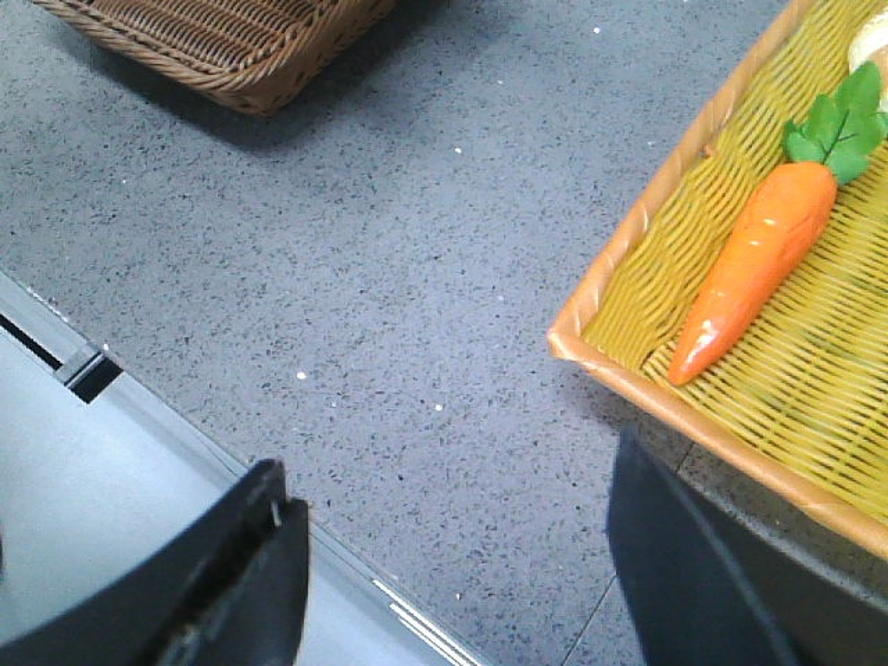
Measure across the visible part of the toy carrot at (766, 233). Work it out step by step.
Real size ≈ 18.9 cm
Endpoints: (667, 377), (878, 71)
Size in pixels = √((878 − 667)² + (377 − 71)²) = 372 px
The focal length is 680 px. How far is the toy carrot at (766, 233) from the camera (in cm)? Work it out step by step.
Depth = focal length × real size / size in pixels = 680 × 18.9 / 372 = 34.5 cm
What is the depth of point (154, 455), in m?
1.310
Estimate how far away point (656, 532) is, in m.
0.093
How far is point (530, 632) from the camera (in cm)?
28.5
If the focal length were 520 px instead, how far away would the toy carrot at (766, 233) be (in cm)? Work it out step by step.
Depth = focal length × real size / size in pixels = 520 × 18.9 / 372 = 26.4 cm
